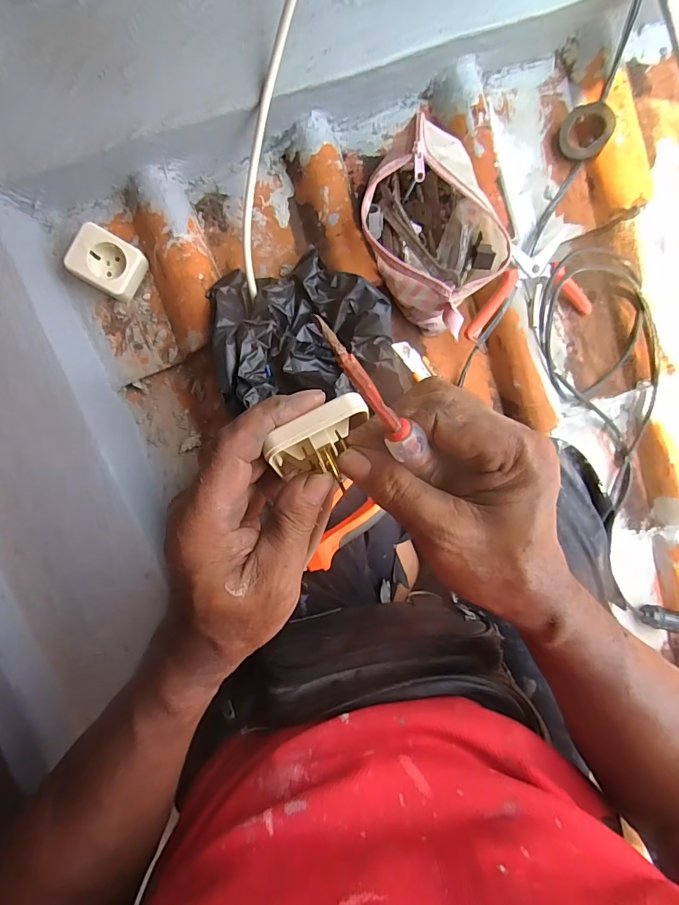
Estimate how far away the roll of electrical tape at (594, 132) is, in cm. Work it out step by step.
Opposite edges: (585, 104), (585, 162)
Real size ≈ 7.0 cm
Size in pixels = 162 − 104 = 58 px
Focal length ≈ 430 px
Depth = focal length × real size ÷ size in pixels = 430 × 7.0 ÷ 58 = 51.9 cm
